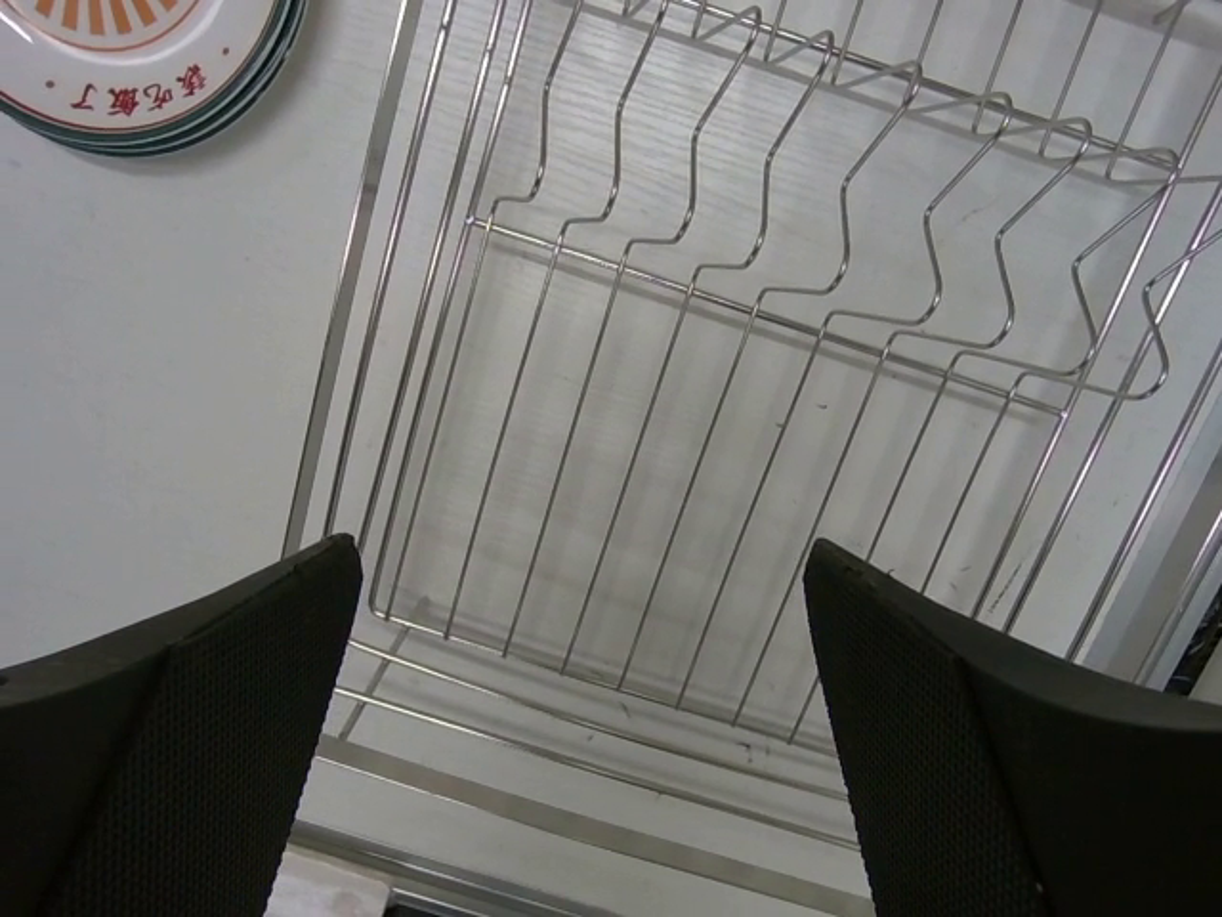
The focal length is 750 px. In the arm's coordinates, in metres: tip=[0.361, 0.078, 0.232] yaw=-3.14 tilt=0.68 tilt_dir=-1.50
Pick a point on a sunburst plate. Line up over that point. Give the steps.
Sunburst plate: pixel (134, 58)
Where the gripper would land: (623, 411)
Offset right in the picture ≈ -0.216 m
Offset up in the picture ≈ 0.154 m
Picture right, in the arm's axes = (cos(yaw), sin(yaw)) = (cos(-3.14), sin(-3.14)) = (-1.000, -0.002)
Picture up, in the arm's axes = (-sin(yaw), cos(yaw)) = (0.002, -1.000)
Move = offset right × picture right + offset up × picture up = -0.216 × (-1.000, -0.002) + 0.154 × (0.002, -1.000) = (0.216, -0.154) m
Goal = tip + move = (0.361, 0.078) + (0.216, -0.154) = (0.577, -0.076) m
Length of the move = √(0.216² + (-0.154)²) = 0.265 m
Lined up already (within 0.02 m)? 0.265 ≥ 0.02, so no
